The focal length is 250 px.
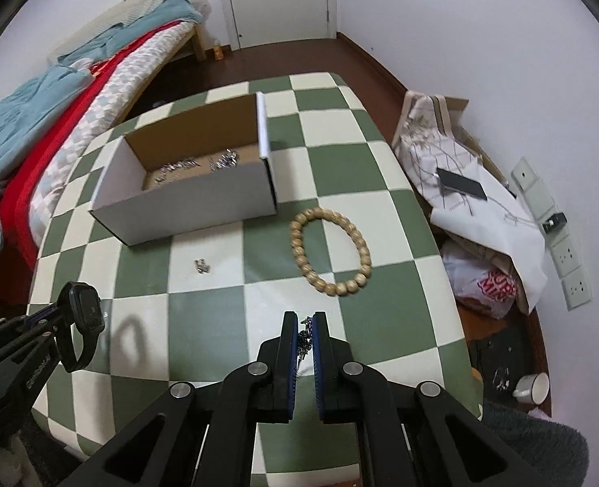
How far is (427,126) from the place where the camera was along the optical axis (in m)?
0.625

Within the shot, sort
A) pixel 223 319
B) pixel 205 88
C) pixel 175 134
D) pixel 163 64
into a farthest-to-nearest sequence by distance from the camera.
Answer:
pixel 205 88
pixel 163 64
pixel 175 134
pixel 223 319

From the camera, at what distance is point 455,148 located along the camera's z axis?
63.1 centimetres

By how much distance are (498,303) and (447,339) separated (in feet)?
1.542

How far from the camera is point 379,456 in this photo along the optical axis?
0.037 m

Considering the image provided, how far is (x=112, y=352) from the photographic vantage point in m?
0.176

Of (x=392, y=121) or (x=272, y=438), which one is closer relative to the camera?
(x=272, y=438)

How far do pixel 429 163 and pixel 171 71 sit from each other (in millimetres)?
2220

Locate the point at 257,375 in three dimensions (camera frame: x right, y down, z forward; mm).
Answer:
(-13, 40, 68)

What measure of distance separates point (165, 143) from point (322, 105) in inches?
8.73

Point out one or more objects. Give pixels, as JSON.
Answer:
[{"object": "thin silver chain", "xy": [304, 340]}]

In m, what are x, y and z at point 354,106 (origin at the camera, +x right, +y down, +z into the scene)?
(0.080, -0.203, 0.323)

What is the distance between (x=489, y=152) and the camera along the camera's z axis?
610 millimetres

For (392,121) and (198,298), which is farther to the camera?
(392,121)

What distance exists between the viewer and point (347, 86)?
360 millimetres

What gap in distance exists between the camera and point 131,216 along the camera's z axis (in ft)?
0.632

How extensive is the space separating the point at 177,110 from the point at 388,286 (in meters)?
0.432

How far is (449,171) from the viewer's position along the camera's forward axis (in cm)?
56.3
